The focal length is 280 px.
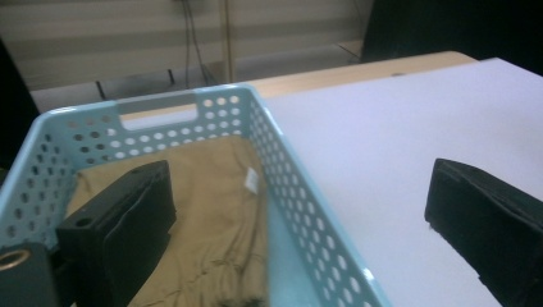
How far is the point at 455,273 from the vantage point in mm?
250

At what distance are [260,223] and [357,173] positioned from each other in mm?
148

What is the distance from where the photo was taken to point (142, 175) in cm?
8.1

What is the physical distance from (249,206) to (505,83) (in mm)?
574

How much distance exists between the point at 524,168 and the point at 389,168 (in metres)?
0.179

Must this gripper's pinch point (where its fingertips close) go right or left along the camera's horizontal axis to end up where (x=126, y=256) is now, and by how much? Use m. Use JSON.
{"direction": "left", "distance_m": 0.044}

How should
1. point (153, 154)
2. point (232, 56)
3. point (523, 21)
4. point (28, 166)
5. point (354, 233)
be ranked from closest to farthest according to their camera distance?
point (28, 166) < point (354, 233) < point (153, 154) < point (523, 21) < point (232, 56)

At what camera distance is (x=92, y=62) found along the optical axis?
1.248 meters

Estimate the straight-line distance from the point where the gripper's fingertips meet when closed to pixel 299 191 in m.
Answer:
0.115

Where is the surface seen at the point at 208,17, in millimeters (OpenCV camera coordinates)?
(-307, -659, 1335)

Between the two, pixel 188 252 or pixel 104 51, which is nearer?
pixel 188 252

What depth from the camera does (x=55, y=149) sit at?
0.267 metres

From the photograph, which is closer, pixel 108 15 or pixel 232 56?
pixel 108 15

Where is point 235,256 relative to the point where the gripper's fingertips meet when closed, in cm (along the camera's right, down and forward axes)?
(-4.0, 7.7, 11.4)

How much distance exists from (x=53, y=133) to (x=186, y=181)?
0.133m

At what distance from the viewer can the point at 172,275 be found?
8.66 inches

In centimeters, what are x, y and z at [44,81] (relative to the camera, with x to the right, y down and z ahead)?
(-101.0, -32.2, 122.2)

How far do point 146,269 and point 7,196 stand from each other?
0.186 m

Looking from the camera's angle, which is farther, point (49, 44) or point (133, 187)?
point (49, 44)

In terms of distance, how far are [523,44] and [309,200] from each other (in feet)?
3.945

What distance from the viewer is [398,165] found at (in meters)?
0.350

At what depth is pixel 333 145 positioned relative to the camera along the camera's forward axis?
374 mm

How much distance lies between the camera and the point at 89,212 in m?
0.063

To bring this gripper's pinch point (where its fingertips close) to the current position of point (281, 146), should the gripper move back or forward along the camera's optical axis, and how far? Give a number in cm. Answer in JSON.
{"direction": "forward", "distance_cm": 13.3}

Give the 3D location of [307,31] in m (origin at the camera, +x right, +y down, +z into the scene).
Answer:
(0.209, -0.709, 1.603)

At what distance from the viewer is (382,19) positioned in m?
1.458

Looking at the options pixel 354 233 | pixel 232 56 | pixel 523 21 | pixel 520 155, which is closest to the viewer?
pixel 354 233
